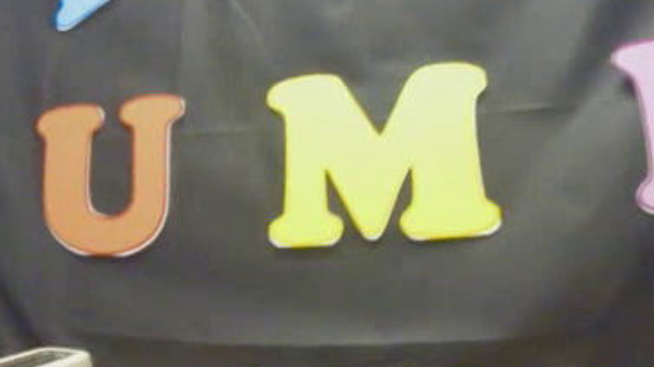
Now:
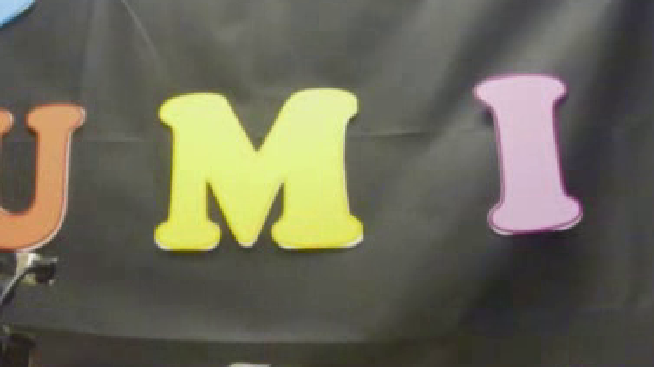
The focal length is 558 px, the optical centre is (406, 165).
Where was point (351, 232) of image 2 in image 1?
[488, 219]
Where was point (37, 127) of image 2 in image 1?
[131, 121]
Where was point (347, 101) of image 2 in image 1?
[475, 75]
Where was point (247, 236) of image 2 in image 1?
[372, 228]
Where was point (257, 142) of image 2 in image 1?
[379, 125]
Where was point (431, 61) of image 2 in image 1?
[560, 30]
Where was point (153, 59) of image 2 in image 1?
[257, 42]
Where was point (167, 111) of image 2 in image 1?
[275, 96]
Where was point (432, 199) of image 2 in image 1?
[574, 179]
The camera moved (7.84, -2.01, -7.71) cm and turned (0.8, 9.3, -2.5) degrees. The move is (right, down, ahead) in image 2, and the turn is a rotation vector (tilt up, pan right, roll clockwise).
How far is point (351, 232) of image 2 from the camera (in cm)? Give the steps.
In image 1: (488, 219)
Lens distortion: too large to triangulate
Depth ≈ 90.2 cm
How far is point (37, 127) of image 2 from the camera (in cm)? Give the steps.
In image 1: (131, 121)
Lens distortion: too large to triangulate
Depth ≈ 87.2 cm
